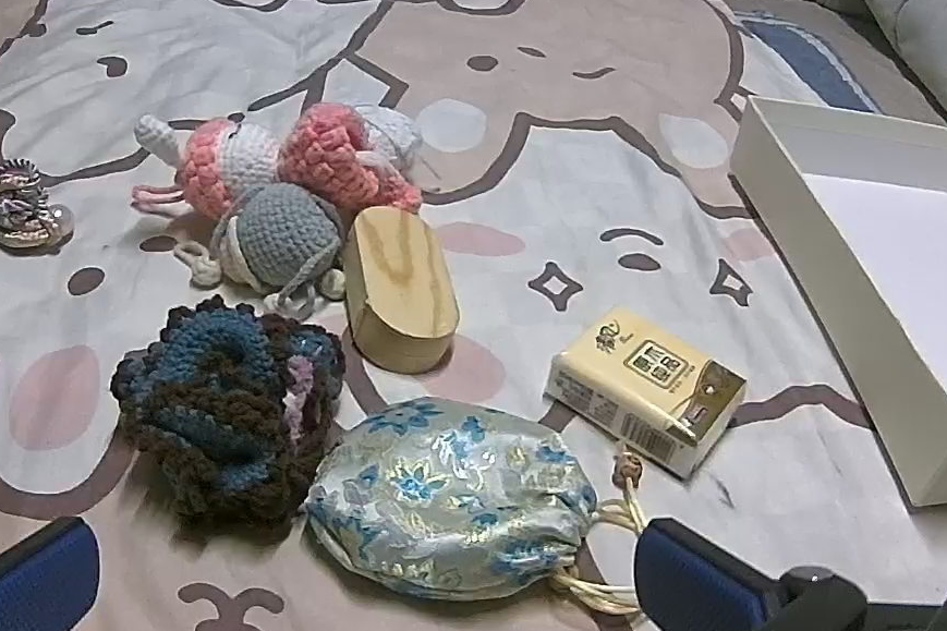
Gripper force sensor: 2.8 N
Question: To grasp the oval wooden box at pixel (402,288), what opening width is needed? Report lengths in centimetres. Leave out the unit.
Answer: 5.0

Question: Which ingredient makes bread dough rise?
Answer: Yeast

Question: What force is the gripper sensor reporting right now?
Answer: The gripper force sensor reports 2.8 N.

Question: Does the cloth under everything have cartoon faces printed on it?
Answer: Yes, the cloth is printed with cartoon faces.

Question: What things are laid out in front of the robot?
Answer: There are some crocheted items, a rounded wooden block or box, a shiny floral pouch, a small yellow packet, a white open box and a silvery ornament.

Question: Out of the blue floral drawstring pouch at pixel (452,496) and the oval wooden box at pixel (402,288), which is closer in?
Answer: blue floral drawstring pouch

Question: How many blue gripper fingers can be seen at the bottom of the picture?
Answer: Two

